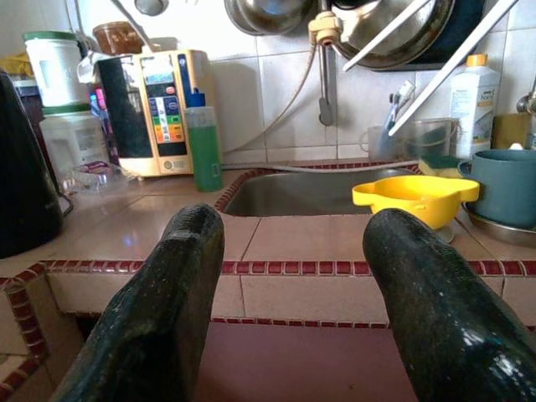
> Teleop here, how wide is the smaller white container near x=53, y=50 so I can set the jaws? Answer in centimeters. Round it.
roughly 10 centimeters
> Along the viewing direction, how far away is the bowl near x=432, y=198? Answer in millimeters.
That's 367 millimeters.
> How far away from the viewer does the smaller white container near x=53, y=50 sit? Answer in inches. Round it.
About 29 inches.
